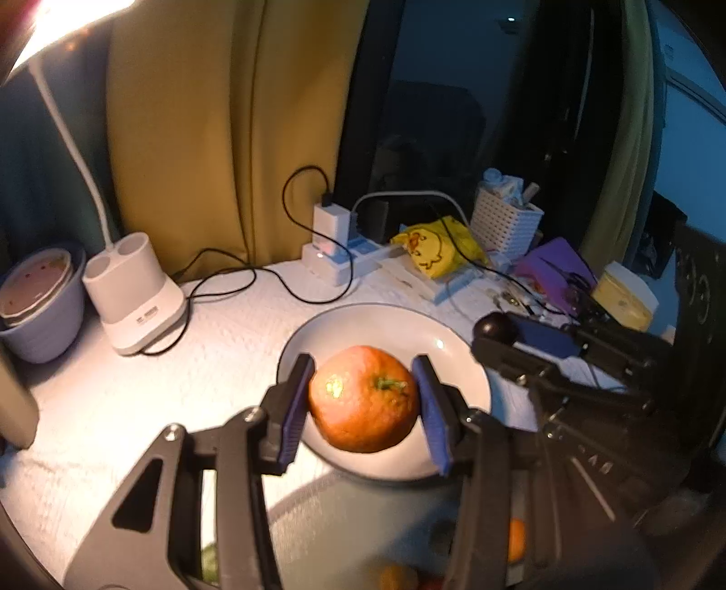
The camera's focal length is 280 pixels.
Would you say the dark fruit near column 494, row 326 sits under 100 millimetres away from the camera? Nope.
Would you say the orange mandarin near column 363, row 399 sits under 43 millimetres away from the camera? Nope.
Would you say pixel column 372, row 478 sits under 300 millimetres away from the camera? Yep.
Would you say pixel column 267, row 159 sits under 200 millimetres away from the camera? Nope.
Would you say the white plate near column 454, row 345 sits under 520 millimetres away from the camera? Yep.
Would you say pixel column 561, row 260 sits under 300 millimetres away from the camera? Nope.
